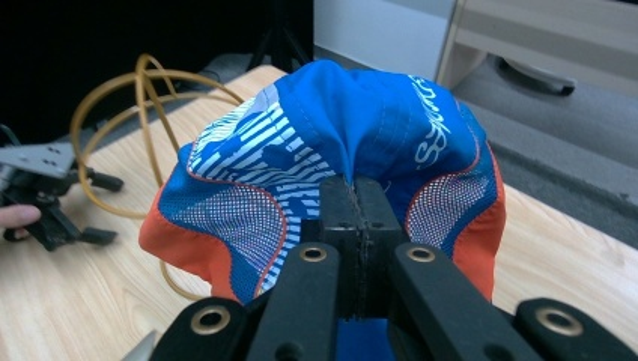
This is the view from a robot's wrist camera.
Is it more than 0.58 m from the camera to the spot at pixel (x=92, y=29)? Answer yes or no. Yes.
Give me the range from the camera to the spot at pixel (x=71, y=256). Somewhere near 0.43 m.
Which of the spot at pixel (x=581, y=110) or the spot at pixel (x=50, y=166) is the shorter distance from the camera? The spot at pixel (x=50, y=166) is nearer.
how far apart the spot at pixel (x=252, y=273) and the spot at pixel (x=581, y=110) Roughly 1.96 m in a straight line.
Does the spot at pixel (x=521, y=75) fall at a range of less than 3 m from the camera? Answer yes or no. Yes.
